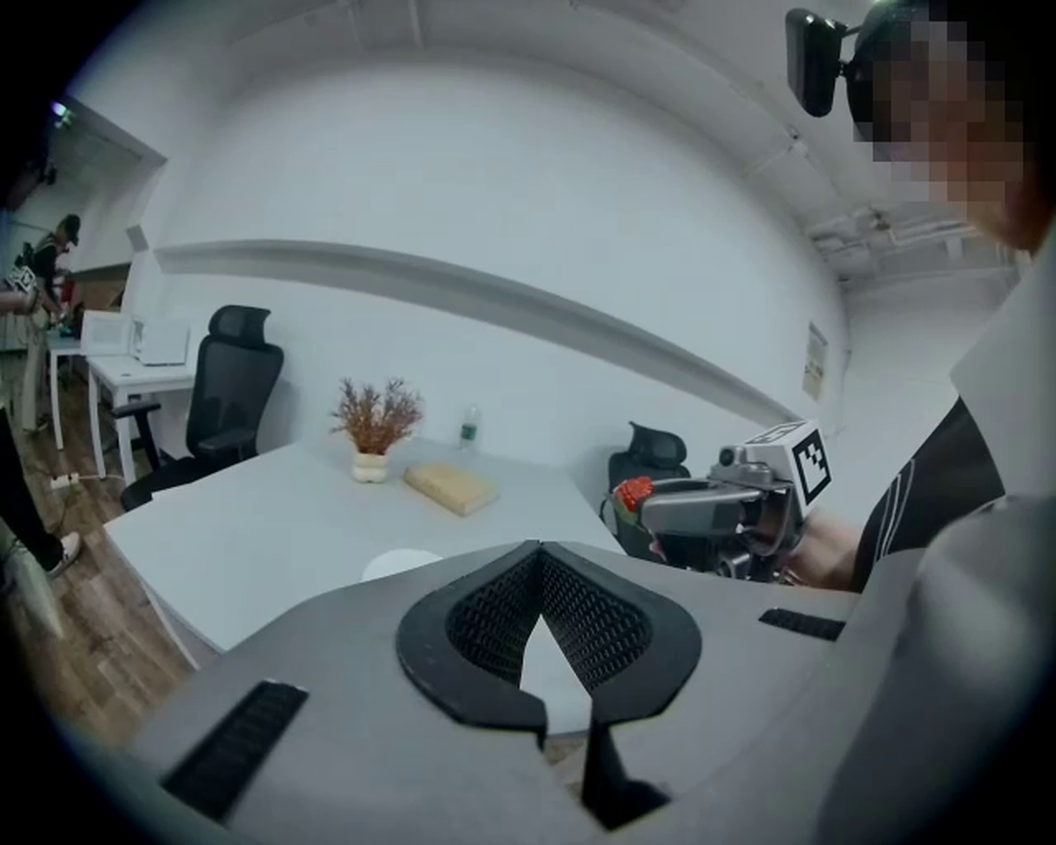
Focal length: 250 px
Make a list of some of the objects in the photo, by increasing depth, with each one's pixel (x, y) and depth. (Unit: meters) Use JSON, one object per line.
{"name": "white flower vase", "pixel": [365, 467], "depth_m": 0.558}
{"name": "beige book", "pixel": [459, 490], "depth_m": 0.607}
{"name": "black office chair", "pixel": [655, 454], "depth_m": 1.035}
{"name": "clear plastic bottle", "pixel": [469, 433], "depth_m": 1.037}

